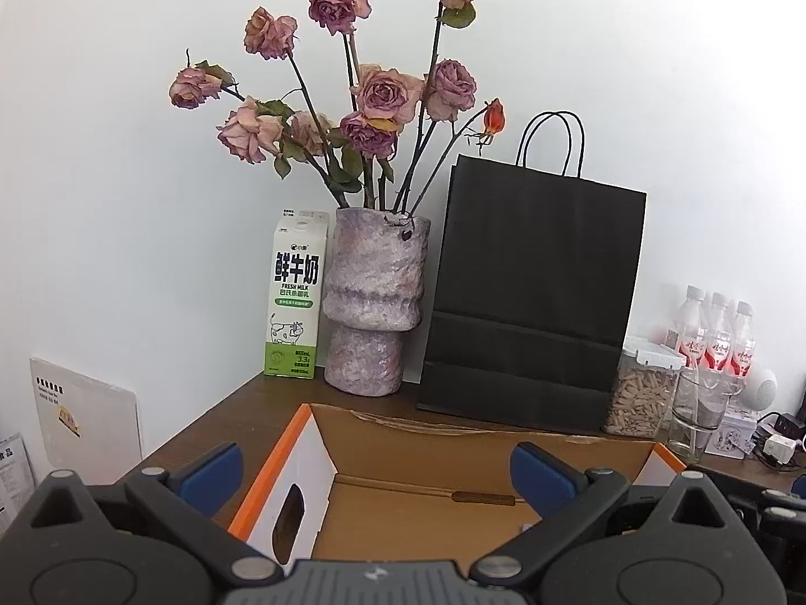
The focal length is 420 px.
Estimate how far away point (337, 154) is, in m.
0.51
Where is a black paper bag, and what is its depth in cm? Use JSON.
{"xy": [541, 254], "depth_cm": 48.8}
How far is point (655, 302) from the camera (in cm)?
56.2
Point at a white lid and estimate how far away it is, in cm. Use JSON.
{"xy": [647, 353], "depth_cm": 47.5}
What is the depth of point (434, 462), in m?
0.35
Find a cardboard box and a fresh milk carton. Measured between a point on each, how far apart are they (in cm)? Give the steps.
Cardboard box: pixel (348, 485), depth ≈ 35.3 cm
Fresh milk carton: pixel (301, 236), depth ≈ 55.0 cm
Offset across the image ≈ 27.9 cm
Depth offset = 55.0 - 35.3 = 19.7 cm
Total distance = √(offset across the image² + depth offset²) = √(27.9² + 19.7²) = 34.2 cm
